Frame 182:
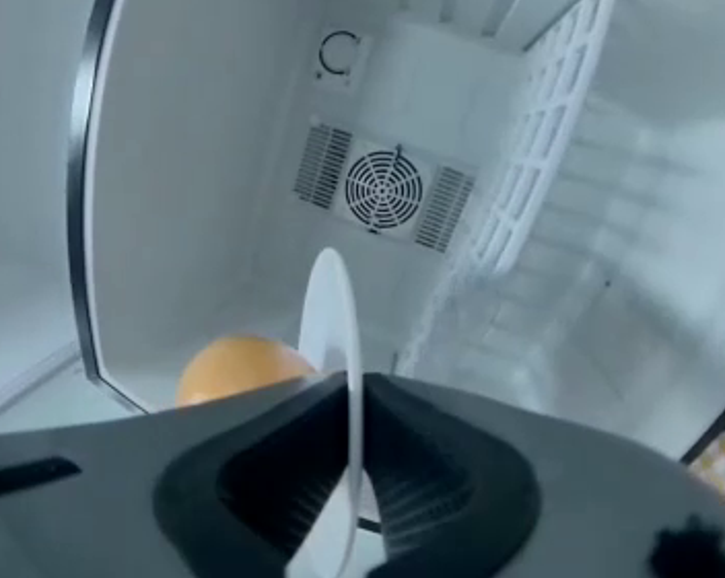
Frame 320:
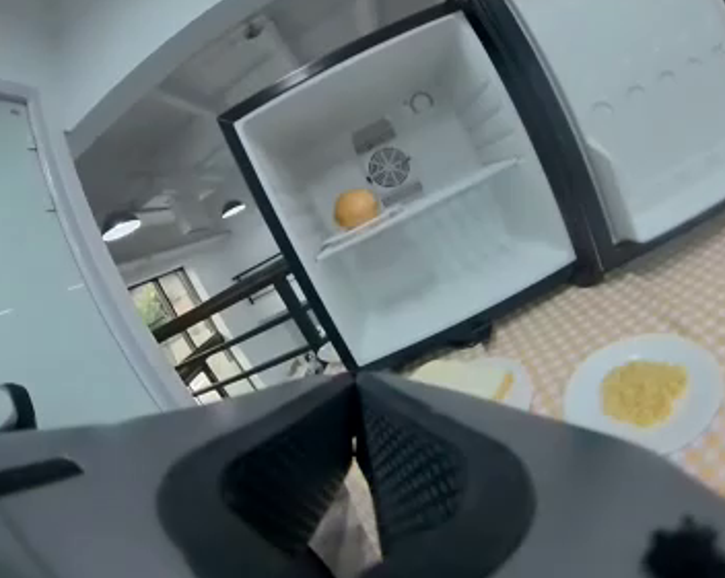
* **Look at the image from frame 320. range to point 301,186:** 59 cm.
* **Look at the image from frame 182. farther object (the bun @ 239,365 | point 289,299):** Point 289,299.
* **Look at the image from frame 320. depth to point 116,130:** 252 cm.
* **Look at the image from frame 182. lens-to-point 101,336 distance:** 20 cm.
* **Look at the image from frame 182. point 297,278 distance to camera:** 38 cm.
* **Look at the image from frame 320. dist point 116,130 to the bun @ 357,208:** 366 cm.
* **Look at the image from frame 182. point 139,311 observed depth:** 22 cm.
